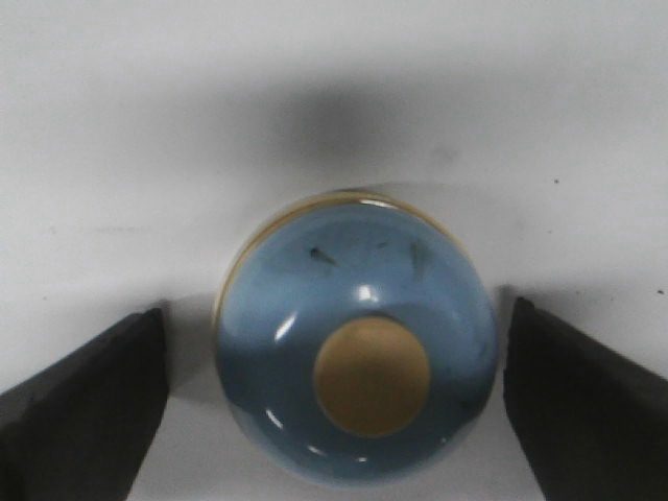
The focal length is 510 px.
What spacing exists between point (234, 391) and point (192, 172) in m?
0.054

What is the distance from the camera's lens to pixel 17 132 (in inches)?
4.72

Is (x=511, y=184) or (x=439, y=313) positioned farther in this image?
(x=511, y=184)

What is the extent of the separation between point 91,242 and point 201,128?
0.124 feet

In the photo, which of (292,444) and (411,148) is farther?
(411,148)

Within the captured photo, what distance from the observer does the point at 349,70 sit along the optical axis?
0.124 metres

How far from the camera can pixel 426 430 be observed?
0.093m

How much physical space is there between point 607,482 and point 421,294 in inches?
1.52

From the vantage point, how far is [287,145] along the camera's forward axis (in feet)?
0.408

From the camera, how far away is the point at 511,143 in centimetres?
12.8

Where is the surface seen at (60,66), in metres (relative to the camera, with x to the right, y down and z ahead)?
(-0.064, -0.037, 0.120)

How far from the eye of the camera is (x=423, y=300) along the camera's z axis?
0.299 feet

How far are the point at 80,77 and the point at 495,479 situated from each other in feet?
0.467

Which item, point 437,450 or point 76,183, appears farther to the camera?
point 76,183

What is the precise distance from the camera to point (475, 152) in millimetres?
127

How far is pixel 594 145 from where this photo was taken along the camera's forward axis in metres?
0.129

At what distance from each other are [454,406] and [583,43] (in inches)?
3.70

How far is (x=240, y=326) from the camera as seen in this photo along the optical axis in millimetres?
95

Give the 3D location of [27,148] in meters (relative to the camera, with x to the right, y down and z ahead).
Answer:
(-0.072, -0.018, 0.120)

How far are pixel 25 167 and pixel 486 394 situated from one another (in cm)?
11.3

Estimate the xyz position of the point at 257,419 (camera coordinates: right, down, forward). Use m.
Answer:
(-0.014, 0.035, 0.094)
